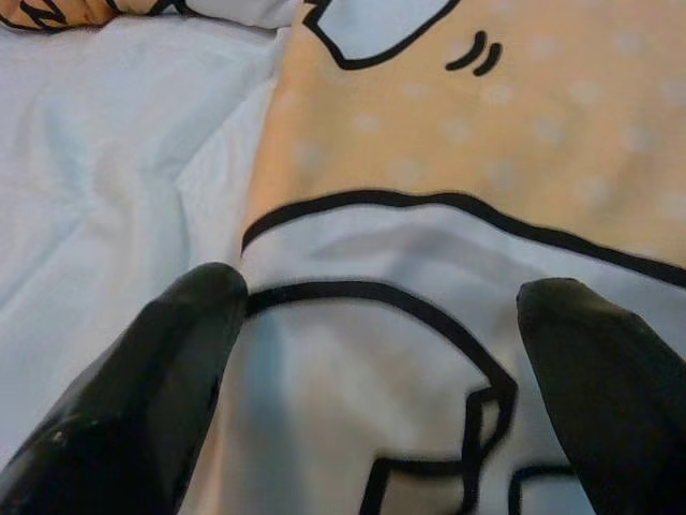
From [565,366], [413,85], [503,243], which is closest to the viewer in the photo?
[565,366]

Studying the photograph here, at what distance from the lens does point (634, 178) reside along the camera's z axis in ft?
0.39

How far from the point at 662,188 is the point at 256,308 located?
11.5cm

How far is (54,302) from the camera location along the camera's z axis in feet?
0.44

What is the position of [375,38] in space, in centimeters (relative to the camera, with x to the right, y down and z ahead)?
(1.0, -7.6, 14.9)

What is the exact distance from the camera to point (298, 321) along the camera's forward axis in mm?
108

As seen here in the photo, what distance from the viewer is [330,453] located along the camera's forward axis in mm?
98

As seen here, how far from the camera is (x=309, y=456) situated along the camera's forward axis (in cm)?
9.7

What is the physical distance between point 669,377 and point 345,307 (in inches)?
2.59

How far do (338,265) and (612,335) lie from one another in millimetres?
62

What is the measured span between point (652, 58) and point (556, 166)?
0.163 ft

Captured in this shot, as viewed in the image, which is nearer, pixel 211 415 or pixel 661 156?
pixel 211 415

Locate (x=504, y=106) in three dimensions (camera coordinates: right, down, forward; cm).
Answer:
(4.7, -4.6, 13.0)

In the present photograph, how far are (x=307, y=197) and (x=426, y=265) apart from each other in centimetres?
3.7

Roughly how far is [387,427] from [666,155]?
0.11m

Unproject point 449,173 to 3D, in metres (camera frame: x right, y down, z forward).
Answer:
(0.028, -0.024, 0.121)

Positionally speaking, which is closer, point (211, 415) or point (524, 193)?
point (211, 415)

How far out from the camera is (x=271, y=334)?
4.23 inches

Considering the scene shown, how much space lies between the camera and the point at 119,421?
0.06 m

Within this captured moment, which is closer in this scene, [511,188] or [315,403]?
[315,403]

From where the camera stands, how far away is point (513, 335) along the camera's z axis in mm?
108

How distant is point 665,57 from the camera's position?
0.13 metres

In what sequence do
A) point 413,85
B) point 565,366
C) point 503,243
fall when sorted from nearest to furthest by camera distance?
point 565,366, point 503,243, point 413,85
